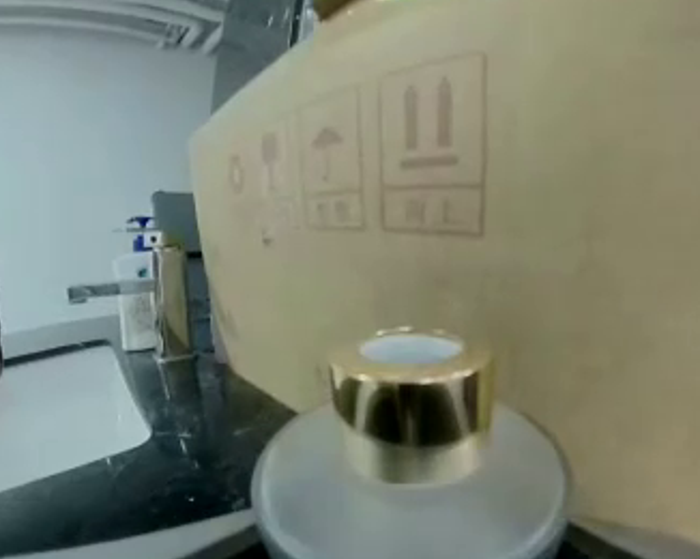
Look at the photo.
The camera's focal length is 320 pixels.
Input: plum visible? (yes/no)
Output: No.
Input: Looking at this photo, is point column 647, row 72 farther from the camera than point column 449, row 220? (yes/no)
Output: No.
